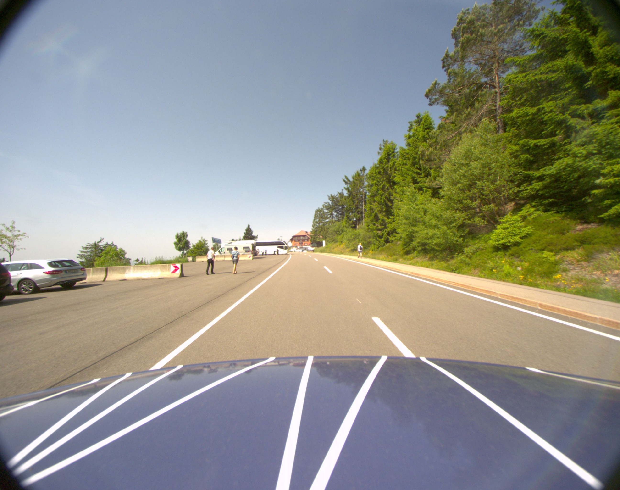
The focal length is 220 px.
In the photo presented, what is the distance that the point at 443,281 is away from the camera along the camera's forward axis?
28.5 feet

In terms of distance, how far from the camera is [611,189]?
722 cm

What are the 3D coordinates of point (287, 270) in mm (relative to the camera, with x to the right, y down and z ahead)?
(-1727, 1652, 15614)

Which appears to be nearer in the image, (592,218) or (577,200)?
(592,218)

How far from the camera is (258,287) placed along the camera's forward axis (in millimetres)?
9227

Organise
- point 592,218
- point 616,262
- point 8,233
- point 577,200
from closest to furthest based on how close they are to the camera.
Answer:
point 616,262
point 592,218
point 577,200
point 8,233

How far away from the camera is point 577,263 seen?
711 cm

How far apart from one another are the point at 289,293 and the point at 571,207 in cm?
1299

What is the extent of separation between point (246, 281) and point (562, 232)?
13762 millimetres

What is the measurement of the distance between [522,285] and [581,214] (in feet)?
15.7

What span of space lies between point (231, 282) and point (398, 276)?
837 centimetres

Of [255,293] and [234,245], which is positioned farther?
[234,245]

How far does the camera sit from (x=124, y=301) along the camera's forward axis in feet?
24.8

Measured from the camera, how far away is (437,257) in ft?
49.9

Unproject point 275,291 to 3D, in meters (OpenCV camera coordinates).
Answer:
(-1.37, 1.68, 8.29)

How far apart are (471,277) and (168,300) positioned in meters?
13.0

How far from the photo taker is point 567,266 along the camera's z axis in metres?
7.33

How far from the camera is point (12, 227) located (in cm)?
1379

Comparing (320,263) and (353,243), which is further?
(353,243)

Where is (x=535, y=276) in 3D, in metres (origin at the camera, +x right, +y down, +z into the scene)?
(8.00, 1.03, 7.76)

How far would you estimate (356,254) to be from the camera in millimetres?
32472

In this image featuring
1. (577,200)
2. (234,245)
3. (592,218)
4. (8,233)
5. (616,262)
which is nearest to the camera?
(616,262)

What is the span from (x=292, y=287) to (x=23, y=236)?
60.7ft
